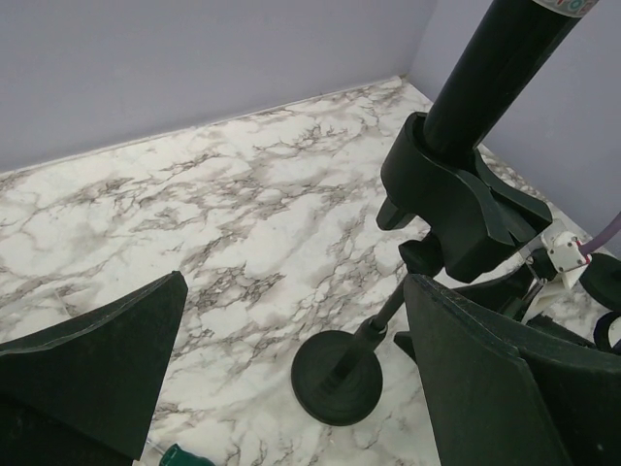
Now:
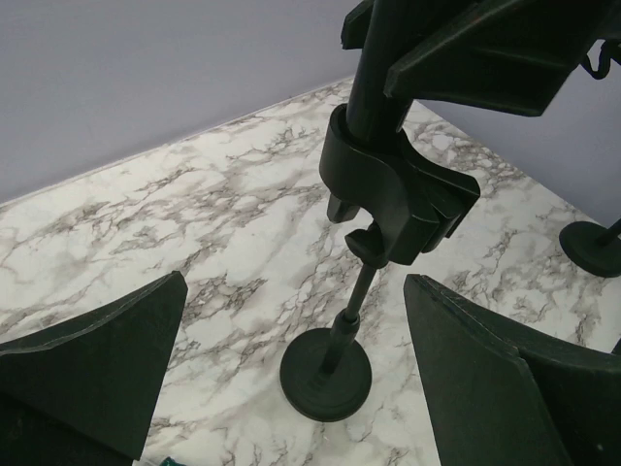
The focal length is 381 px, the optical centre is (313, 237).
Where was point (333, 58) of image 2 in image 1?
[371, 60]
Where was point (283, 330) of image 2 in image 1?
[298, 328]
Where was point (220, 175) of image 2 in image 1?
[246, 164]
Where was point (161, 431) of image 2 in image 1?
[169, 416]
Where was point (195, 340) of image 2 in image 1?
[209, 328]
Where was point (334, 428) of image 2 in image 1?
[341, 433]
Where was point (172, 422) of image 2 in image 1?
[180, 409]
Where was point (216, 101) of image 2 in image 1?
[249, 89]
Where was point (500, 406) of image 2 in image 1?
on the gripper
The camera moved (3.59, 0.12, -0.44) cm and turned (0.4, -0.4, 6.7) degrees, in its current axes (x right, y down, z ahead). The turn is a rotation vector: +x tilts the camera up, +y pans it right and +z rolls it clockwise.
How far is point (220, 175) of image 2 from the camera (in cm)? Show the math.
In image 1: (246, 164)
Lens distortion: small
Corrected for the turn = (246, 164) rotated by (-0.4, 0.4, -6.7) degrees = (241, 175)
Shift in x = 241 - 220 = 21 px
Pixels from centre = 241 - 313 = -72 px
Depth = (focal length · move right - pixels from centre · move ahead) / shift = (381 · 3.59 - (-72) · (-0.44)) / 21 = (1367.79 - 31.68) / 21 = 1336.11 / 21 = 63.6 cm
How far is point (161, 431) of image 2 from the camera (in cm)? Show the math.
In image 1: (169, 416)
Lens distortion: small
Corrected for the turn = (169, 416) rotated by (-0.4, 0.4, -6.7) degrees = (194, 434)
Shift in x = 194 - 161 = 33 px
Pixels from centre = 194 - 313 = -119 px
Depth = (focal length · move right - pixels from centre · move ahead) / shift = (381 · 3.59 - (-119) · (-0.44)) / 33 = (1367.79 - 52.36) / 33 = 1315.43 / 33 = 39.9 cm
